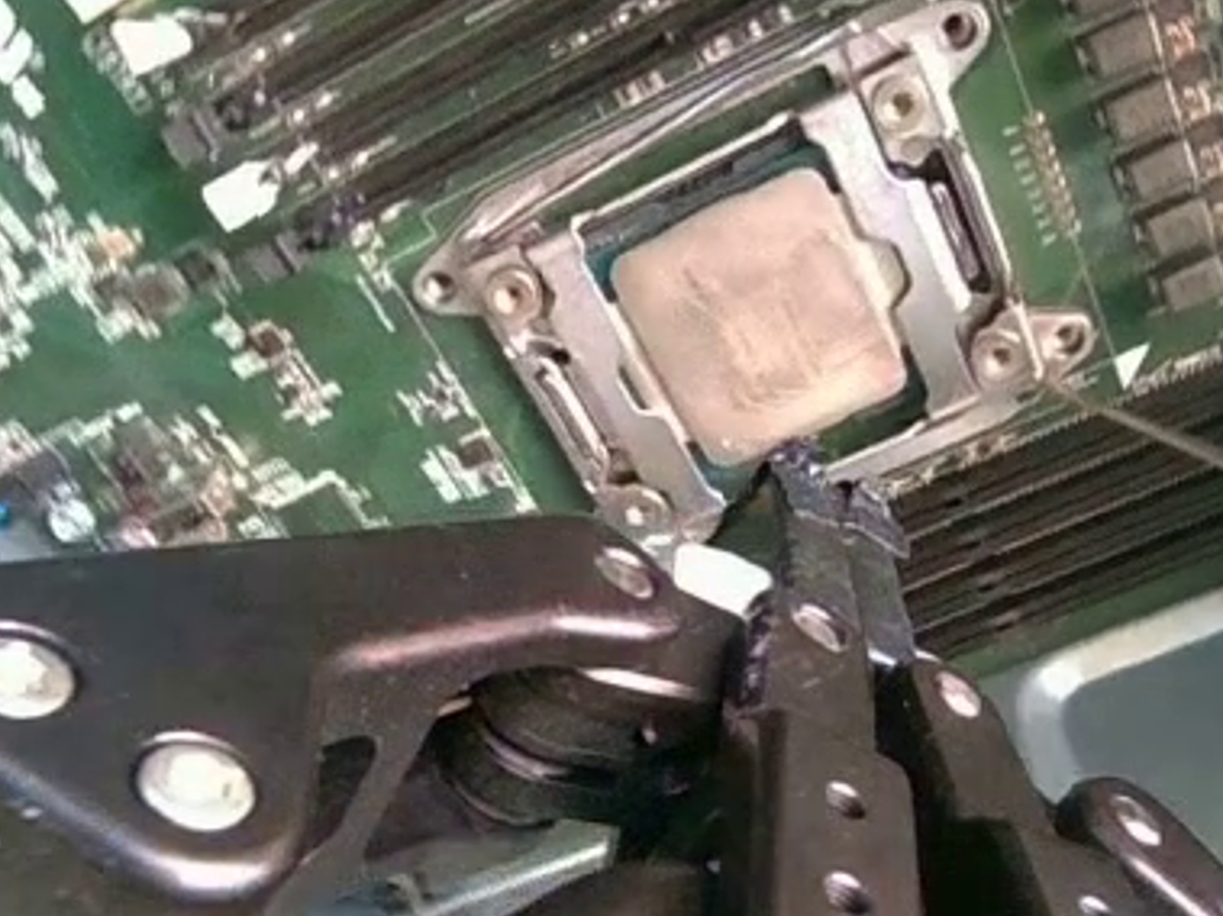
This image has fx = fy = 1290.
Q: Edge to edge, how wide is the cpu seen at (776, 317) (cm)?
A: 4.2
